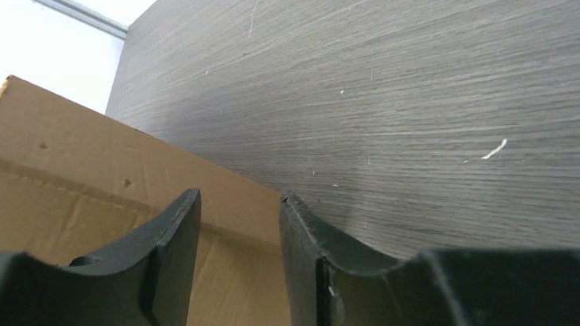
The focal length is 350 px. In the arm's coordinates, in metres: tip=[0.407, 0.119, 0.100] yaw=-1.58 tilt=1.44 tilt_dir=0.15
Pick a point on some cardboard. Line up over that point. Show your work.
Cardboard: at (54, 177)
Where the gripper would land: (356, 232)
Offset right in the picture ≈ -0.028 m
Offset up in the picture ≈ 0.000 m
Picture right, in the arm's axes = (cos(yaw), sin(yaw)) = (cos(-1.58), sin(-1.58)) = (-0.009, -1.000)
Picture up, in the arm's axes = (-sin(yaw), cos(yaw)) = (1.000, -0.009)
Move = offset right × picture right + offset up × picture up = -0.028 × (-0.009, -1.000) + 0.000 × (1.000, -0.009) = (0.000, 0.028) m
Goal = tip + move = (0.407, 0.119) + (0.000, 0.028) = (0.407, 0.147) m
Length of the move = √(0.000² + 0.028²) = 0.028 m
Lined up already (within 0.02 m)? 0.028 ≥ 0.02, so no
